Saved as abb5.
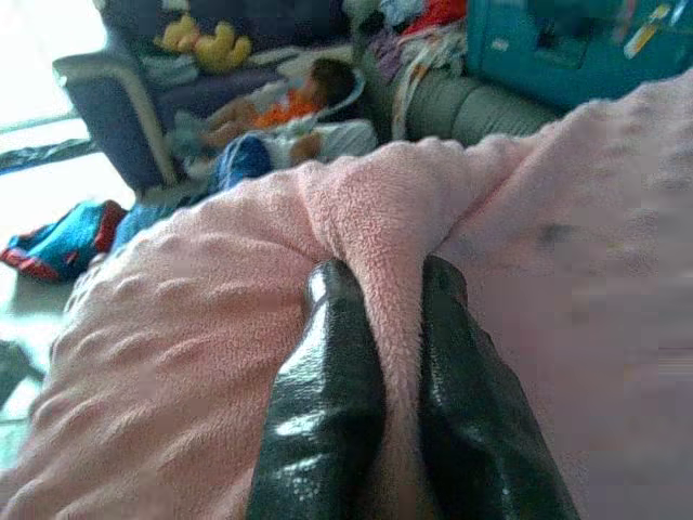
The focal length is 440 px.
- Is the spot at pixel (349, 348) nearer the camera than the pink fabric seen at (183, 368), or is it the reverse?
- The nearer one is the spot at pixel (349, 348).
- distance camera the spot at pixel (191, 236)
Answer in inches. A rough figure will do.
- 5 inches.
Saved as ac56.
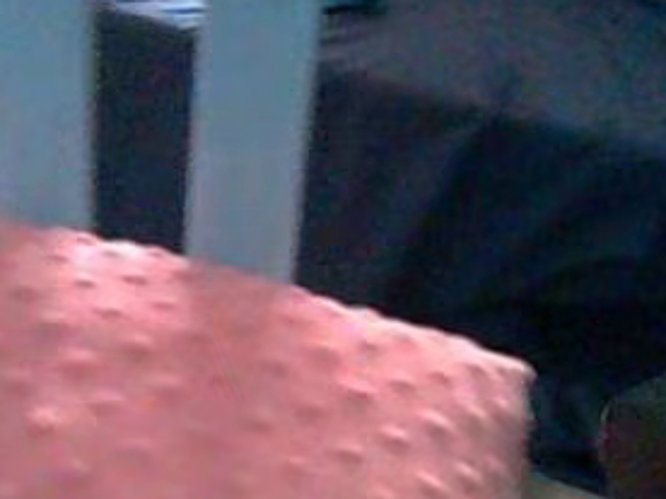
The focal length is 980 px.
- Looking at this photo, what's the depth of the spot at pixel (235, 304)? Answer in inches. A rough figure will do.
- Somewhere near 14 inches.
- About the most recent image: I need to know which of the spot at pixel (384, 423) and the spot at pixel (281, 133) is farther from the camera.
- It would be the spot at pixel (281, 133).
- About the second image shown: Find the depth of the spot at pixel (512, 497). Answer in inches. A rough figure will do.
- Roughly 13 inches from the viewpoint.
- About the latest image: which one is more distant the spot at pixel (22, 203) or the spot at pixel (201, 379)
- The spot at pixel (22, 203) sits farther back.
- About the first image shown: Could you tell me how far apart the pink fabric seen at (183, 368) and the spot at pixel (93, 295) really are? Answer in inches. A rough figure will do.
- 2 inches
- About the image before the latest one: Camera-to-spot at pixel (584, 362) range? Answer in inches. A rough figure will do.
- Depth: 4 inches.
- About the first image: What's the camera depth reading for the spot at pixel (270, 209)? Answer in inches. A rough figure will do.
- The depth is 5 inches.
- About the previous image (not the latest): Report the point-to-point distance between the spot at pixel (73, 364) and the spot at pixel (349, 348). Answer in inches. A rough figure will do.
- Approximately 3 inches.
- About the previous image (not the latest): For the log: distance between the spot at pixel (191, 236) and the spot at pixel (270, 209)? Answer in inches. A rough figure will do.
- Around 1 inch, point to point.
